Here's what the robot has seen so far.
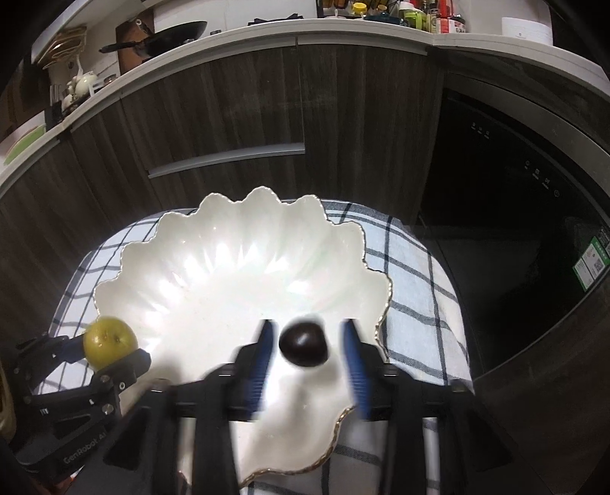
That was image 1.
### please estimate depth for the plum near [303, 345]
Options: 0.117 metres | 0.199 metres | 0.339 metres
0.117 metres

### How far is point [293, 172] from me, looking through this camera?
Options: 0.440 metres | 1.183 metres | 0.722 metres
0.722 metres

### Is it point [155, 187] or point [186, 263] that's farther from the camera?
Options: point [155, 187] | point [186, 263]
point [155, 187]

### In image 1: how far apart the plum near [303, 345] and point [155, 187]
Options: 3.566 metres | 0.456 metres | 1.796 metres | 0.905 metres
0.905 metres

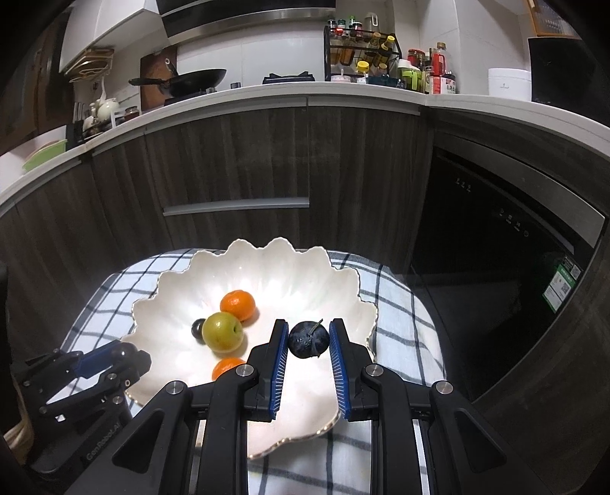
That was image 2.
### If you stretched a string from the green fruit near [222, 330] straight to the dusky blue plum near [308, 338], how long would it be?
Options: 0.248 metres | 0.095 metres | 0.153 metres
0.153 metres

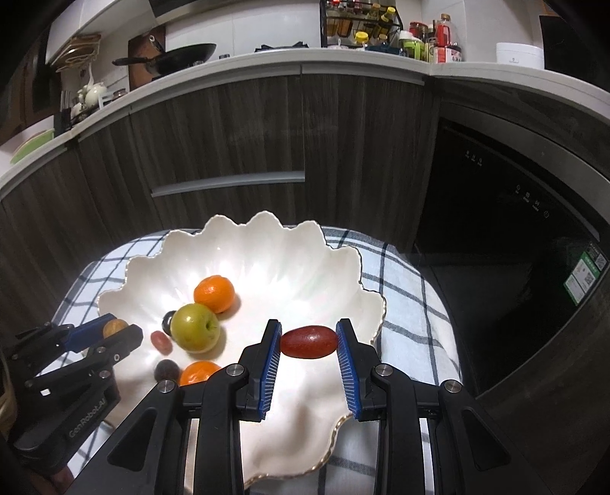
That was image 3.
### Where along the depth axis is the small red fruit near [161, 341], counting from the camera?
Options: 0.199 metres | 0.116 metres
0.199 metres

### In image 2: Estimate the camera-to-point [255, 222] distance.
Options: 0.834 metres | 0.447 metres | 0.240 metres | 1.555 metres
0.834 metres

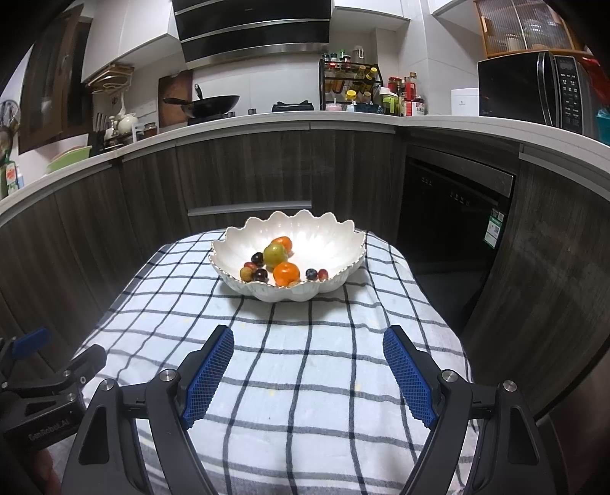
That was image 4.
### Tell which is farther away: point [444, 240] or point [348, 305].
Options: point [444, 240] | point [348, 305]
point [444, 240]

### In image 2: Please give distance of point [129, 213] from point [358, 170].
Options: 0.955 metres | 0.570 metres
0.955 metres

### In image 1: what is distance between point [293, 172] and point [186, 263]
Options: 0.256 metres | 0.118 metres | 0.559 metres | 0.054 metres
0.559 metres

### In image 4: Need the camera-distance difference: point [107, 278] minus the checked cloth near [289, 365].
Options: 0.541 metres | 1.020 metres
0.541 metres

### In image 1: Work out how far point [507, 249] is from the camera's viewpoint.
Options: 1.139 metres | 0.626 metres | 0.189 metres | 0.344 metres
0.344 metres

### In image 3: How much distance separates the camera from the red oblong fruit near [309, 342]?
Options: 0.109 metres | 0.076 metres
0.109 metres

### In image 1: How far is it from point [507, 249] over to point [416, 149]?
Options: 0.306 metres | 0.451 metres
0.451 metres

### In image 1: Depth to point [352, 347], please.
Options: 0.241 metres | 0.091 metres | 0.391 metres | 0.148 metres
0.091 metres

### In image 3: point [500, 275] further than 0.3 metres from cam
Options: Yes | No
Yes

